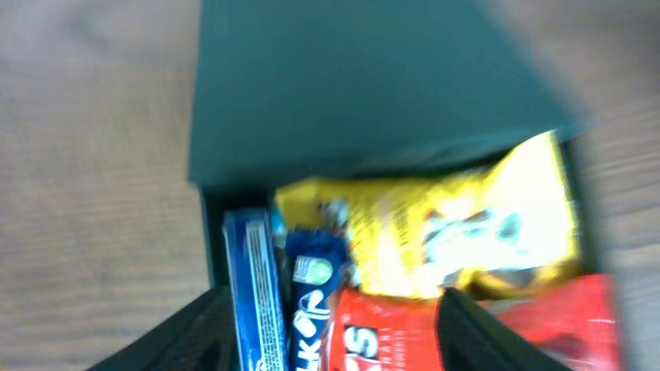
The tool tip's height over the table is 139 mm.
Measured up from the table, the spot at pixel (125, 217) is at 0 mm.
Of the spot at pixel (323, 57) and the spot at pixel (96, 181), the spot at pixel (96, 181) is lower.
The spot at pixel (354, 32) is 39 mm above the table.
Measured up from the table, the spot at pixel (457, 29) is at 45 mm.
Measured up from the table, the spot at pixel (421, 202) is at 64 mm.
